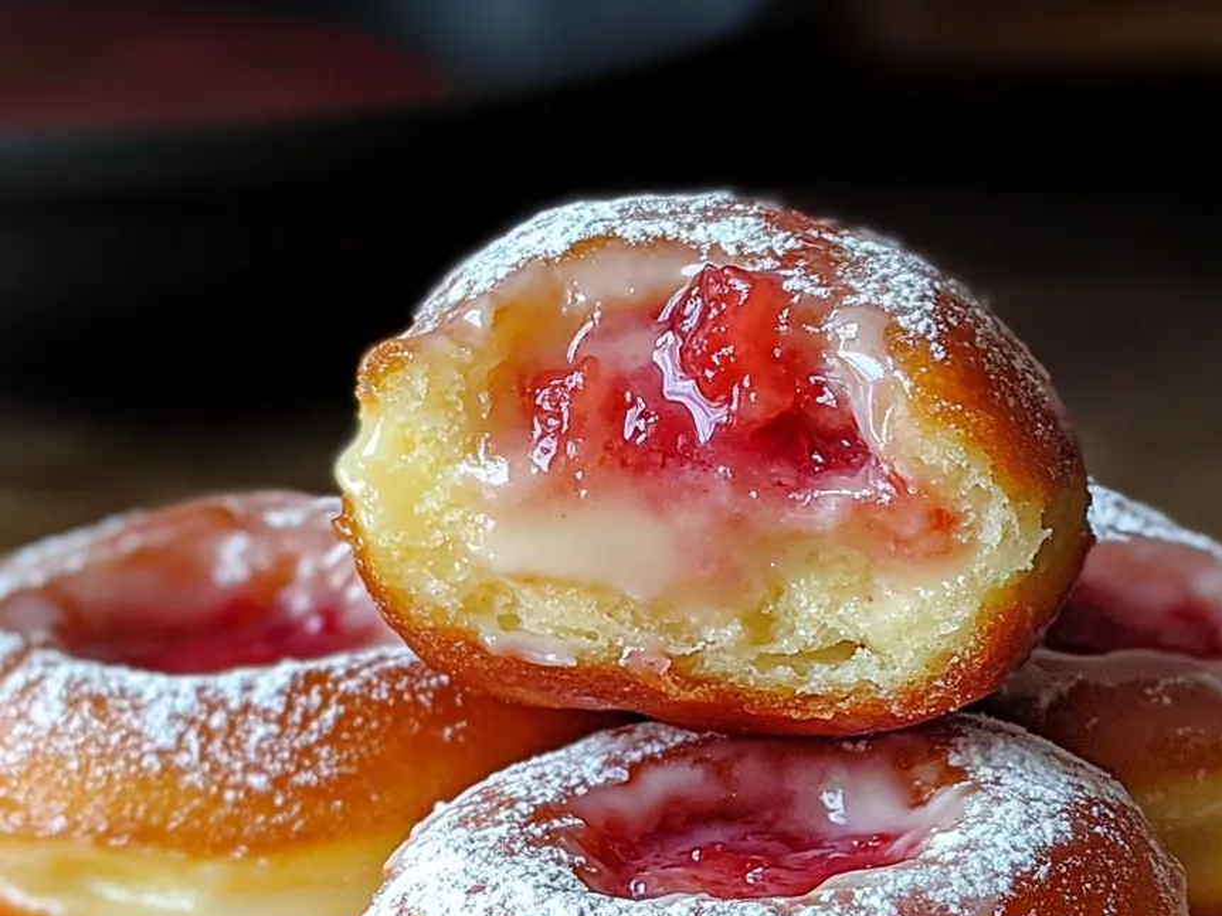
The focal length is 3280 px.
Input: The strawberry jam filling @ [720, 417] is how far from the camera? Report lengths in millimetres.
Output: 319
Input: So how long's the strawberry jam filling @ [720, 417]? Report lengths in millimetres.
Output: 45
